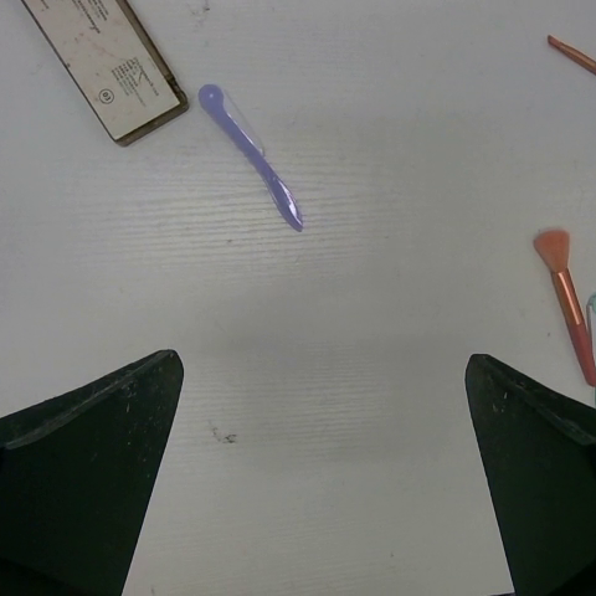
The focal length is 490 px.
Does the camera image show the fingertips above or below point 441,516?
In the camera image, the fingertips are above point 441,516.
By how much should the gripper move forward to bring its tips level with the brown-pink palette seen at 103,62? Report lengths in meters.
The brown-pink palette seen at 103,62 is 0.206 m ahead.
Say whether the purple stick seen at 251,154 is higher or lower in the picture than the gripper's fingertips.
In the picture, the purple stick seen at 251,154 appears higher than the gripper's fingertips.
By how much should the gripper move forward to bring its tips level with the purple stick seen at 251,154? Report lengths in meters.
The purple stick seen at 251,154 is 0.187 m ahead.
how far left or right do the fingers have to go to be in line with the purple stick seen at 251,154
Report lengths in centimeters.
It comes to 5.3 cm left.
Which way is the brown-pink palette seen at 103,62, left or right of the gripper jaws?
Looks like left.
